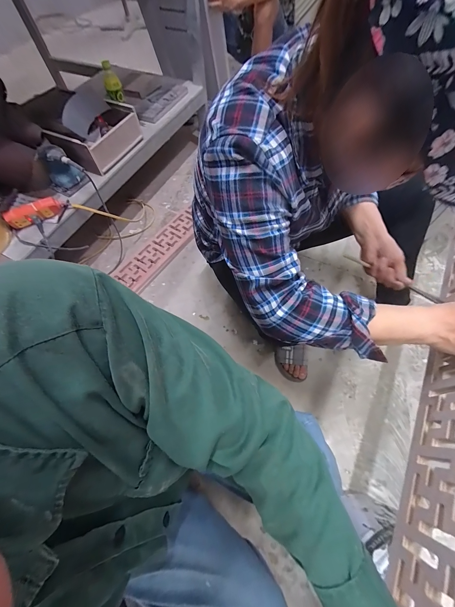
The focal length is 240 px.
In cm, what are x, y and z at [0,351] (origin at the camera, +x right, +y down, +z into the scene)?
(-13.0, 2.7, 13.9)

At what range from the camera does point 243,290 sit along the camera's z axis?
15.12 inches

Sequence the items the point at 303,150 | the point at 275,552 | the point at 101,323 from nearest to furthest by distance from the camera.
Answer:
the point at 101,323, the point at 303,150, the point at 275,552

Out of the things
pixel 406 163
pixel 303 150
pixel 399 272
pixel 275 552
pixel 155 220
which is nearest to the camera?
pixel 406 163

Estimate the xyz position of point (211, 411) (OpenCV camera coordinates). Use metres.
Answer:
(-0.015, 0.100, 0.225)

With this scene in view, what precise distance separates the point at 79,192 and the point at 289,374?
1.021 m

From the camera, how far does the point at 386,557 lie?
14.10 inches

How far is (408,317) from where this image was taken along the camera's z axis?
0.374 m

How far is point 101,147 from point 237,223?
2.984 ft

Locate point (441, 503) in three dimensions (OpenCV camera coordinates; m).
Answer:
(0.278, 0.259, 0.314)

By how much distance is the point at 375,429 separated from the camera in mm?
750

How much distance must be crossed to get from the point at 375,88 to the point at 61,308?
1.195 ft

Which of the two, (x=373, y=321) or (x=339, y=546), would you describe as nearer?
(x=339, y=546)

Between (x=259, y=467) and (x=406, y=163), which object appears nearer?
(x=259, y=467)

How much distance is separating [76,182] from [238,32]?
143.2cm

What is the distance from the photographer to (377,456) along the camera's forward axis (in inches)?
28.10

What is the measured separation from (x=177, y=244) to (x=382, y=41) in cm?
94.4

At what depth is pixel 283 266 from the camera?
351 millimetres

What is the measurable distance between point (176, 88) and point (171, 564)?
1719 millimetres

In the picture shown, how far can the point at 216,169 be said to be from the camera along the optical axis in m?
0.332

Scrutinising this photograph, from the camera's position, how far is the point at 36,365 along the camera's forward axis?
15.7 centimetres

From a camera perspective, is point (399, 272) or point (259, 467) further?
point (399, 272)

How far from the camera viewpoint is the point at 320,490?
9.64 inches
